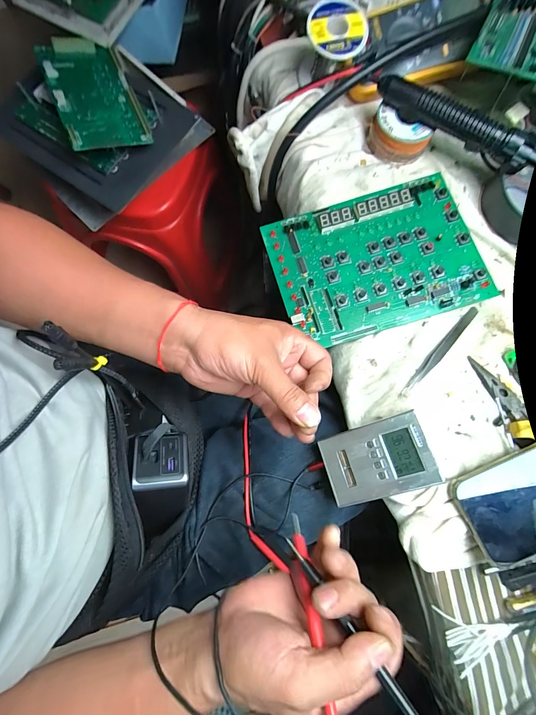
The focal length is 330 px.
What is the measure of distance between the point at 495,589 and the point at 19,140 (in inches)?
34.70

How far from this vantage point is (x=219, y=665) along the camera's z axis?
21.9cm

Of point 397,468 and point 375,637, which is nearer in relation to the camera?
point 375,637

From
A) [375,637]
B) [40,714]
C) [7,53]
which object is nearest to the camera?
[375,637]

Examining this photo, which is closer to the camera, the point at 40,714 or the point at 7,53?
the point at 40,714

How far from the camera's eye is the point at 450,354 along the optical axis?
0.348m

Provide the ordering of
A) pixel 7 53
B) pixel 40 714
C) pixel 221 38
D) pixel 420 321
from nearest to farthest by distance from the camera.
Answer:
pixel 40 714
pixel 420 321
pixel 221 38
pixel 7 53

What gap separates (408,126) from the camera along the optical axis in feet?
1.227

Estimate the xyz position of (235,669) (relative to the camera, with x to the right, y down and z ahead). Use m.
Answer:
(-0.020, 0.195, 0.208)

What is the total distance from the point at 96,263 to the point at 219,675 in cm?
31.6

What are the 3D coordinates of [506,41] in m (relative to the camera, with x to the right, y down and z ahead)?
(0.232, -0.307, 0.324)

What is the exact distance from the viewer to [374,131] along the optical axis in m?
0.389

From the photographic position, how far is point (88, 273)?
275mm

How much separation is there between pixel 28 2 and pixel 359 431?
0.870 m

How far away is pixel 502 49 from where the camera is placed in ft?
1.045

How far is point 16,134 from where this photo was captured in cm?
54.3

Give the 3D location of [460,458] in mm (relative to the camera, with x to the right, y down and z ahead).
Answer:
(186, 97, 322)

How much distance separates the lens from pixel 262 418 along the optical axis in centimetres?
43.8

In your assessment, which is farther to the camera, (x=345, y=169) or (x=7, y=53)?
(x=7, y=53)

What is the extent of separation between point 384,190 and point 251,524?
0.401 meters

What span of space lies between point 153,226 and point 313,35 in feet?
1.285

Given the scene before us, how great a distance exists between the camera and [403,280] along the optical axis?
35.7 cm

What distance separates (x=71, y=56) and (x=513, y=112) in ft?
2.024
